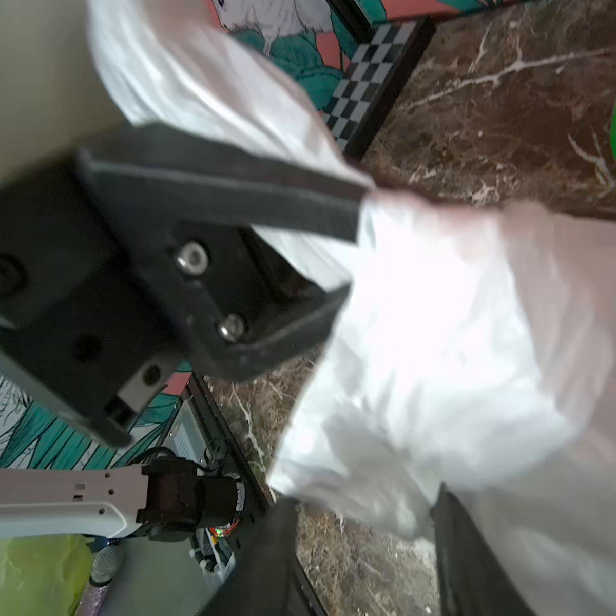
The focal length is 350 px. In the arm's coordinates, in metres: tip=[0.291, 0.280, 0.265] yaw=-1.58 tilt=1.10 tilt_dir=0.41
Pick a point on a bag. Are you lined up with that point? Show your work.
Bag: pixel (458, 320)
Where the gripper would land if lowered straight down: (361, 513)
Error right in the image ~ 0.047 m
Error up in the image ~ 0.028 m
Image right, in the arm's axes = (cos(yaw), sin(yaw)) = (cos(-1.58), sin(-1.58)) = (-0.009, -1.000)
Image up, in the arm's axes = (-sin(yaw), cos(yaw)) = (1.000, -0.009)
Move = error right * image right + error up * image up = 0.047 * (-0.009, -1.000) + 0.028 * (1.000, -0.009) = (0.028, -0.047) m
Goal = tip + move = (0.291, 0.280) + (0.028, -0.047) = (0.319, 0.233) m
Length of the move = sqrt(0.028**2 + (-0.047)**2) = 0.055 m
Lined up (within 0.02 m)? 0.055 >= 0.02, so no
